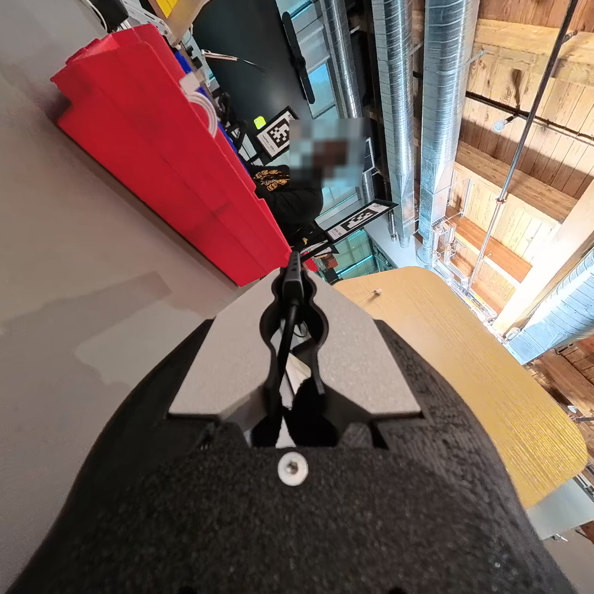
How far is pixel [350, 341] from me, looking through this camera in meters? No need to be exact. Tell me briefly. Pixel [350, 341] sits about 0.08 meters away.
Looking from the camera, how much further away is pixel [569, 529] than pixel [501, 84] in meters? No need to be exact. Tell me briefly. The gap is 1.81 meters.
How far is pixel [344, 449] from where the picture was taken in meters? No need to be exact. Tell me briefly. Maybe 0.05 meters.
